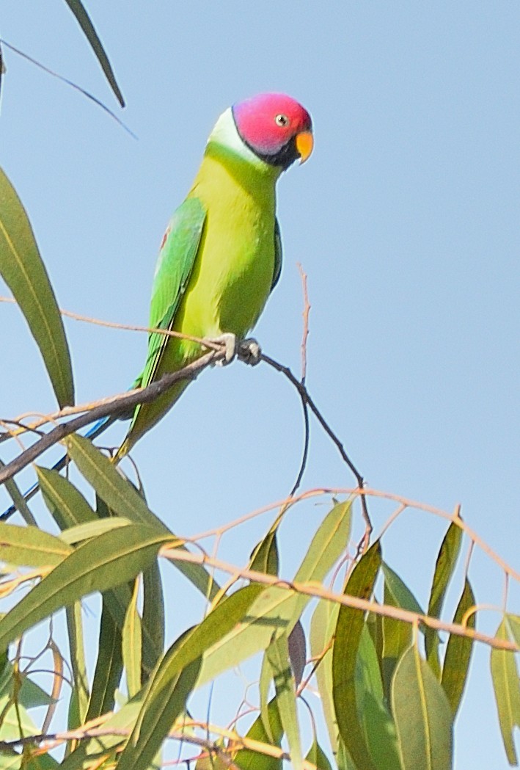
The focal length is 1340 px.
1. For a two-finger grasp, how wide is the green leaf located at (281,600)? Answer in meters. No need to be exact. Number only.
0.02
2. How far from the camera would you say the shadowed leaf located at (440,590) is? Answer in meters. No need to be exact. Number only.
0.61
